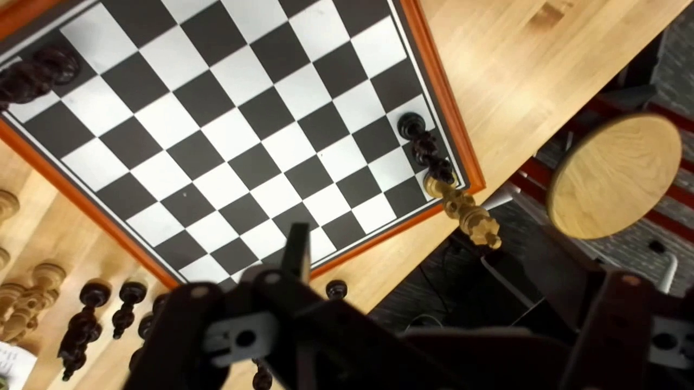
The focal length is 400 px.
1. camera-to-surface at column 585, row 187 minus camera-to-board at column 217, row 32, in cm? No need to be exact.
Approximately 68 centimetres.
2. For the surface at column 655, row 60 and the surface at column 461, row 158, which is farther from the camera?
The surface at column 655, row 60.
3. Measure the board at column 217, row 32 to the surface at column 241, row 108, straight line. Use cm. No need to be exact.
Approximately 7 centimetres.
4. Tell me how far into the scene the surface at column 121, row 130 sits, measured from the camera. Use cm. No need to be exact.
Approximately 36 centimetres.
